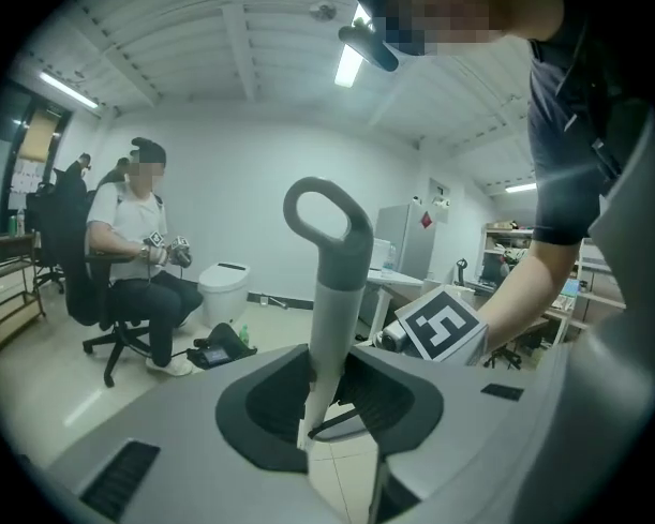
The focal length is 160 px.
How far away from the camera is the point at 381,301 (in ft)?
3.770

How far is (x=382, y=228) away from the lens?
80.35 inches

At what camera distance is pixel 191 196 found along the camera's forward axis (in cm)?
164.9

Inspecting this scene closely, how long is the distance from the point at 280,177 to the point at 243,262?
3.879 feet

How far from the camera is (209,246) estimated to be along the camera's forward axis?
5.929ft

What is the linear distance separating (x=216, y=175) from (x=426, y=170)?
118.22 inches

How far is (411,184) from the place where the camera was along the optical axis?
7.352 ft

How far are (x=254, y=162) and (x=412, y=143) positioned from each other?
249.9 cm

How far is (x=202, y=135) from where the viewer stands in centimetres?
152.5

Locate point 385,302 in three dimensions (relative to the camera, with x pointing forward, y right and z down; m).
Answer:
(1.137, 0.426, 0.301)

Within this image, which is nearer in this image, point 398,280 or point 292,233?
point 398,280

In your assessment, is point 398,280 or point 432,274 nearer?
point 398,280

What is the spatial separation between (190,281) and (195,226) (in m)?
0.751

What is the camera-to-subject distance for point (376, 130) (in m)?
2.019

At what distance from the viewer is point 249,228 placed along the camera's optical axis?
1884mm

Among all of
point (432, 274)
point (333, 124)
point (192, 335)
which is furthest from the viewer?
point (432, 274)

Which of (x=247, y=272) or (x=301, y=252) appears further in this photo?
(x=301, y=252)

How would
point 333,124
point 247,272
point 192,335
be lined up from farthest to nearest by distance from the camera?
point 333,124, point 247,272, point 192,335

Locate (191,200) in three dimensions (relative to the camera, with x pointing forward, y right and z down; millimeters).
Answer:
(1659, -1786, -802)

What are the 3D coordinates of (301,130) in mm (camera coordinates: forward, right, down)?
(1808, -340, -1791)

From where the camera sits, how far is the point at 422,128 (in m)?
1.873

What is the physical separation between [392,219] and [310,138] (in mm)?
1533

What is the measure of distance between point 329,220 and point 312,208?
0.270 meters
